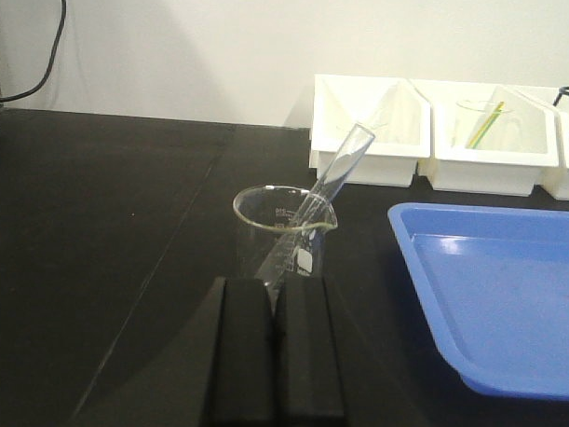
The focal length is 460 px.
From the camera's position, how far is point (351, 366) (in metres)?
0.083

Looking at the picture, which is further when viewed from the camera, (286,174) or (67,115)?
(67,115)

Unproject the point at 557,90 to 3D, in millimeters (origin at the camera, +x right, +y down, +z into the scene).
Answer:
(441, -199, 749)

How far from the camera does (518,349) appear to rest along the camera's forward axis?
36.0cm

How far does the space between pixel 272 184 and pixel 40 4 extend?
575 mm

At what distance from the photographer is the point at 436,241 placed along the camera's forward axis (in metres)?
0.500

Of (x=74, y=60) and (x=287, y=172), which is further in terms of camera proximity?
(x=74, y=60)

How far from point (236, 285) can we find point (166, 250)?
0.370 m

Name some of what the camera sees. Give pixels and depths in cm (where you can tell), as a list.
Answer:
- single test tube (335, 171): 33.6 cm
- blue tray (498, 287): 43.1 cm
- clear beaker (284, 227)

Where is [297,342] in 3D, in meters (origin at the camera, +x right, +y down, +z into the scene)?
(0.002, 0.024, 0.087)

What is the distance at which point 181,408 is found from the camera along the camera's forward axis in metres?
0.067

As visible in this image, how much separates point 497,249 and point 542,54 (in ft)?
1.578

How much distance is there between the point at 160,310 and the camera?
1.247 ft

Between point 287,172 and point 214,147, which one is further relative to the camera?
point 214,147

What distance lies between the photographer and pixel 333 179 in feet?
1.112

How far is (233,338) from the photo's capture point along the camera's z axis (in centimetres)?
9.2

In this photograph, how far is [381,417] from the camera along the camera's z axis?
7.0 cm

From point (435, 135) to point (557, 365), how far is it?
0.322 meters
